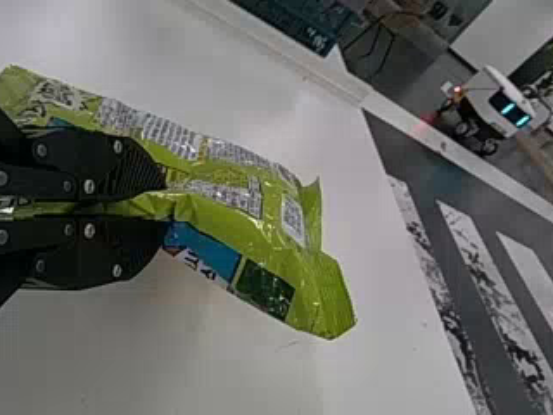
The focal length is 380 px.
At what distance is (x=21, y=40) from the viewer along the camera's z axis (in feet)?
1.16

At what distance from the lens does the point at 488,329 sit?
78.80 inches

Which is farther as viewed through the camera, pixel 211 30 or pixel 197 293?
pixel 211 30

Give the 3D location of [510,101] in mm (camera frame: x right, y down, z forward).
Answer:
(2462, -1119, 3885)

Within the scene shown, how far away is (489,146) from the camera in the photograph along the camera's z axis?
4.35 meters

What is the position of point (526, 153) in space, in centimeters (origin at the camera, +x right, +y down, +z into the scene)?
(428.1, -93.4, 633.5)

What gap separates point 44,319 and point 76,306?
0.02m

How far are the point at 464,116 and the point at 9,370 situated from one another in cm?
477.9

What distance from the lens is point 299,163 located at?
0.48 metres

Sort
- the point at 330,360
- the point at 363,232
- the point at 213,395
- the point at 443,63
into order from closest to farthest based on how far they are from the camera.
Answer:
the point at 213,395, the point at 330,360, the point at 363,232, the point at 443,63

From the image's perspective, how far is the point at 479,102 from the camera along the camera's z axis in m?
4.04

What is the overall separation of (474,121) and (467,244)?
2.25 m

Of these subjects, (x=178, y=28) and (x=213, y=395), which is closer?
(x=213, y=395)

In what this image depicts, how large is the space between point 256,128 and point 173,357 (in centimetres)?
31.0

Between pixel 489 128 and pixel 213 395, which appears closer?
pixel 213 395

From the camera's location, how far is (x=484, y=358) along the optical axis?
1.81 m

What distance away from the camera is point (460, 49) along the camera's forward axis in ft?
30.98

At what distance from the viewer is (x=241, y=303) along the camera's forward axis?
29.9cm

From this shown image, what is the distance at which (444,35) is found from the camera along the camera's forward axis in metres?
9.28

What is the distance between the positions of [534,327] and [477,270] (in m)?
0.49

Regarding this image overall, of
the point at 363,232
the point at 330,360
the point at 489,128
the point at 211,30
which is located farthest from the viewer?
the point at 489,128

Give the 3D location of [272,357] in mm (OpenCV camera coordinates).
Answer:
(-3, 113, 282)

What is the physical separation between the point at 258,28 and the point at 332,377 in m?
0.55
